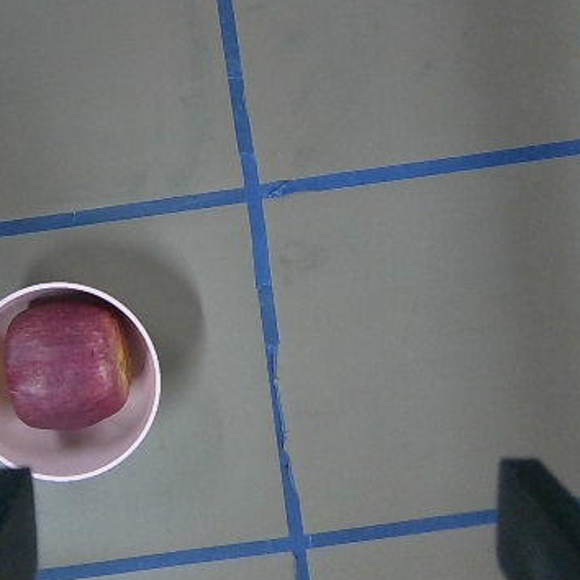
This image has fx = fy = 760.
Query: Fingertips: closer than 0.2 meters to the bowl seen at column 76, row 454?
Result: no
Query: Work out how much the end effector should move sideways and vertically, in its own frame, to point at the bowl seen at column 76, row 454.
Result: 0.097 meters to the left / 0.134 meters down
